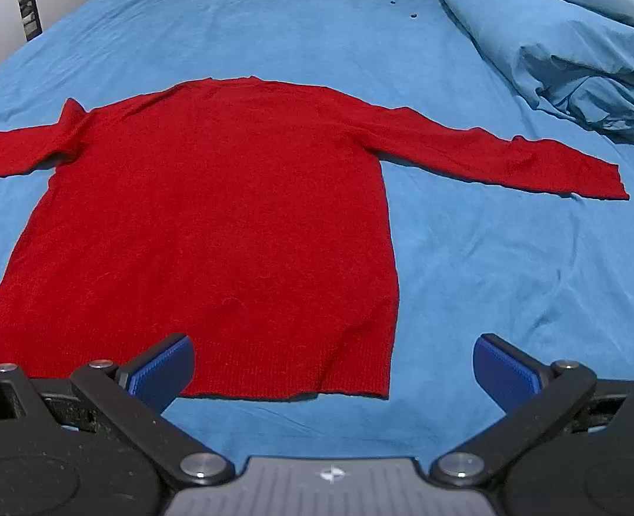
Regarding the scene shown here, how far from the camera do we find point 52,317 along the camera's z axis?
38.8 cm

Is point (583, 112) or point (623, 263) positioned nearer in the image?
point (623, 263)

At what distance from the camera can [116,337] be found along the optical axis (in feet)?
1.250

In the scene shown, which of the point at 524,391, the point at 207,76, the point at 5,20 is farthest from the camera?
the point at 5,20

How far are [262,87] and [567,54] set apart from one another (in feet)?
1.772

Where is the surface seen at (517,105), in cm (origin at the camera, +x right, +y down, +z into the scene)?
(35.5, -26.8, 69.5)

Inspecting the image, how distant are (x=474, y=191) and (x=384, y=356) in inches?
10.65

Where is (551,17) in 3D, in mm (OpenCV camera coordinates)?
(436, -444, 650)

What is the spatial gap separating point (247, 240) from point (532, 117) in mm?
526

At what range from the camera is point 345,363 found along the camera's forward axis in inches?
14.83

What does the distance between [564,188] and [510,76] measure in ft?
0.964

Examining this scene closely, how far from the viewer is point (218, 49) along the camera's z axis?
84.6cm

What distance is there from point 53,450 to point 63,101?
837 millimetres

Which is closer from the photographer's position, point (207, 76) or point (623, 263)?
point (623, 263)

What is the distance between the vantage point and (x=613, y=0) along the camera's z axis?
1.929 ft

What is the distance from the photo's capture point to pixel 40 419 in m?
0.064

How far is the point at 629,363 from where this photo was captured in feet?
1.150

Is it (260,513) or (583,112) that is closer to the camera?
(260,513)

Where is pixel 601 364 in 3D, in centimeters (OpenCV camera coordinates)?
(27.2, 10.7, 35.4)

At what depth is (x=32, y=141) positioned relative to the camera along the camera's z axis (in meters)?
0.592

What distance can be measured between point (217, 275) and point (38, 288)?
0.666ft

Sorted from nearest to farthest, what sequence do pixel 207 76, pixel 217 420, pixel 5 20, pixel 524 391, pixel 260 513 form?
pixel 260 513, pixel 524 391, pixel 217 420, pixel 207 76, pixel 5 20

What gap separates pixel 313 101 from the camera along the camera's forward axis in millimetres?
672
